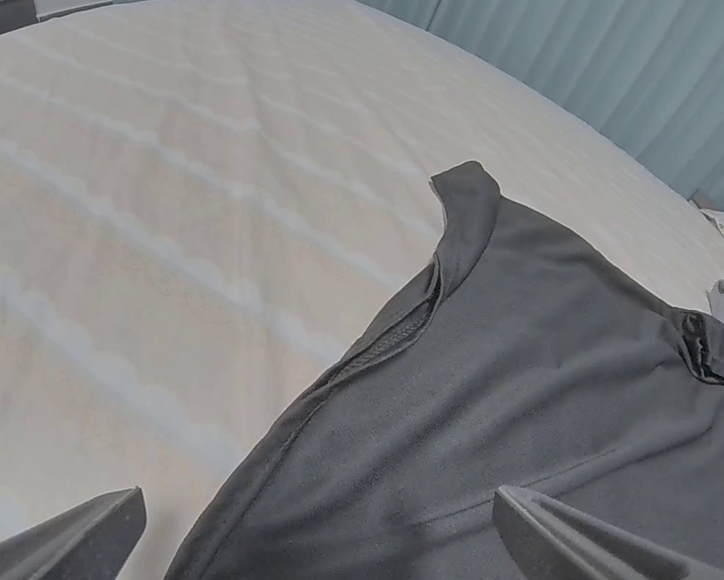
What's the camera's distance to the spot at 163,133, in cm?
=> ~26.5 cm.
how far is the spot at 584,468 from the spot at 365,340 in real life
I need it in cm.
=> ~15.9 cm.
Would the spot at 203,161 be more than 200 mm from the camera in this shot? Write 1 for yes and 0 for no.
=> 1
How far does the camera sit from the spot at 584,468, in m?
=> ~0.205 m.
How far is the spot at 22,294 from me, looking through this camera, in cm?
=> ~14.6 cm.
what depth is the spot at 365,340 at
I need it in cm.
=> ~21.0 cm.
